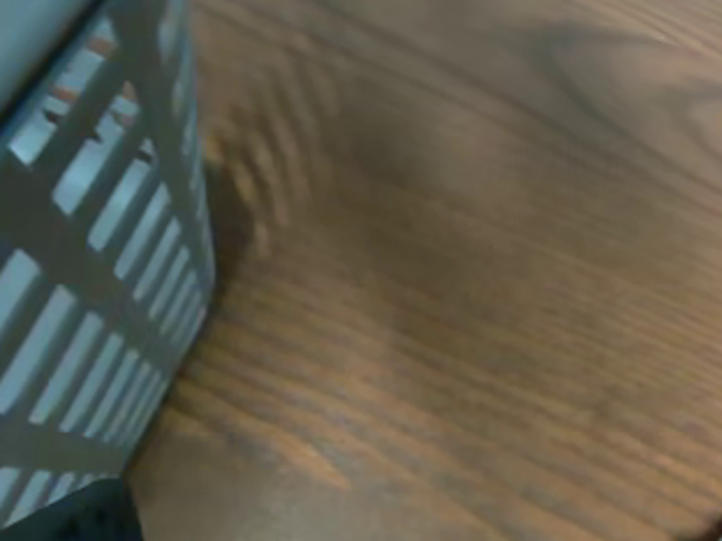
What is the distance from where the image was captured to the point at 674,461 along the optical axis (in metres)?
0.335

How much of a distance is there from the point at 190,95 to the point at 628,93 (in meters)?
0.279

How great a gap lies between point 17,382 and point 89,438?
3.11 inches

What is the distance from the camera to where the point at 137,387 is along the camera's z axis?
0.886ft

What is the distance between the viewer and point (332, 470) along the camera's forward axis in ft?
1.101

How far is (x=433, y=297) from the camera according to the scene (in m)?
0.360

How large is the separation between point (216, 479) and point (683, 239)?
25.2cm

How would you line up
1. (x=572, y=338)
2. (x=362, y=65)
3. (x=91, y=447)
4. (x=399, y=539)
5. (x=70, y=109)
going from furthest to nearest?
(x=362, y=65), (x=572, y=338), (x=399, y=539), (x=91, y=447), (x=70, y=109)

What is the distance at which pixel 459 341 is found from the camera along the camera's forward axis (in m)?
0.354

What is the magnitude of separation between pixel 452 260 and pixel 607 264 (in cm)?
7.9

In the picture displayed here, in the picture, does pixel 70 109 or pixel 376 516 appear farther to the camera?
pixel 376 516

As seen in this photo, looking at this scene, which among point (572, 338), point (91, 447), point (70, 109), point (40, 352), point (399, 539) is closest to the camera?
point (70, 109)

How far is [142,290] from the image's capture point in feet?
0.738

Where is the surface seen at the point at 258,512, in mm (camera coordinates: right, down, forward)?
(-41, 102, 331)

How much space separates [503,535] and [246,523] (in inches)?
4.31

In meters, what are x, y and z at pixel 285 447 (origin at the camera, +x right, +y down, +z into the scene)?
(-0.031, 0.077, 0.339)

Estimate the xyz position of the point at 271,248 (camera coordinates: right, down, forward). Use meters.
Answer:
(-0.040, -0.010, 0.367)

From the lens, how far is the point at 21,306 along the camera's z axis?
15.3 cm

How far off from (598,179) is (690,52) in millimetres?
104

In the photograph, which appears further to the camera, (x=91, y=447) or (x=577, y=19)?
(x=577, y=19)

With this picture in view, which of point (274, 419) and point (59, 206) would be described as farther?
point (274, 419)

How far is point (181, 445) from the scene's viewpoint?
0.340 m

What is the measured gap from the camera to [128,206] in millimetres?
183
